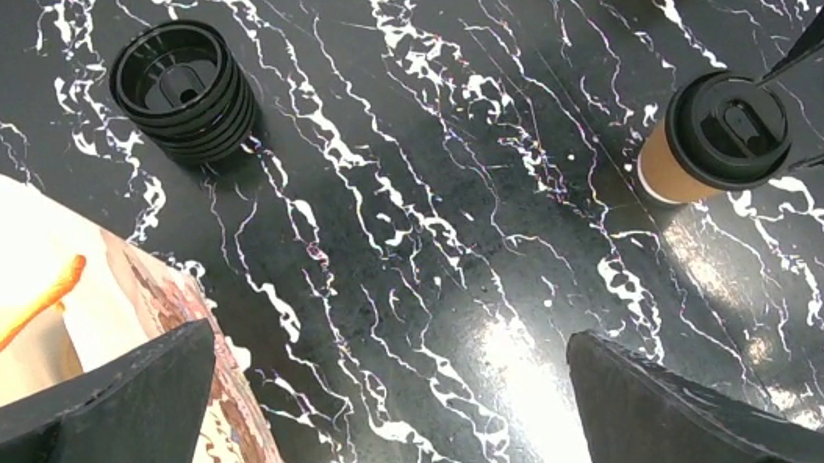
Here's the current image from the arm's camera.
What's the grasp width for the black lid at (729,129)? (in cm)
Roughly 7.9 cm

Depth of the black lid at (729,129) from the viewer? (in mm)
Roughly 410 mm

